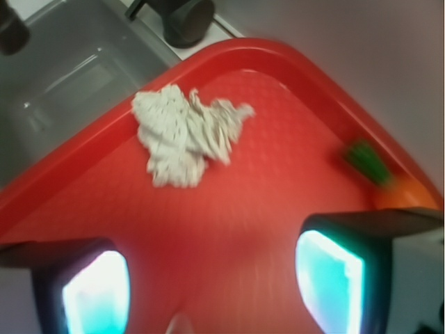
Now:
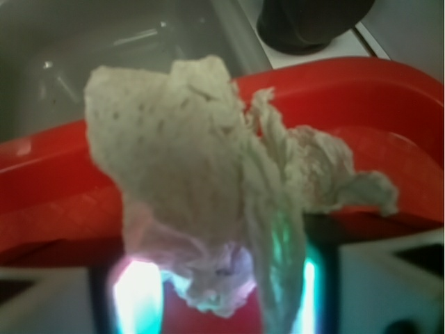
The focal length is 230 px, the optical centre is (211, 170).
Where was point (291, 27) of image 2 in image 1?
[180, 36]
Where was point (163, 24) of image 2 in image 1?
[99, 49]
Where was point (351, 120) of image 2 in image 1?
[222, 72]
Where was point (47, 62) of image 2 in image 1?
[26, 103]
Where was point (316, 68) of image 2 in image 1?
[196, 55]
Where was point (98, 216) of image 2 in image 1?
[128, 153]
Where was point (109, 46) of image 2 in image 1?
[66, 77]
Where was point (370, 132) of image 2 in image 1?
[232, 74]
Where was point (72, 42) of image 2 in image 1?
[38, 83]
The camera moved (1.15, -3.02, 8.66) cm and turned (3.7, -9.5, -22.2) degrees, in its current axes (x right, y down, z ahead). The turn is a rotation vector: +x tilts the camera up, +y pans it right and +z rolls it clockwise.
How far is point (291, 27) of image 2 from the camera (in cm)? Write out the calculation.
Match in image 1: (180, 36)
Lens distortion: too large to triangulate
Estimated depth ≈ 8.5 cm
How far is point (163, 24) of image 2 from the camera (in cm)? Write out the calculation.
Match in image 1: (99, 49)
Lens distortion: too large to triangulate
Estimated depth ≈ 17.1 cm
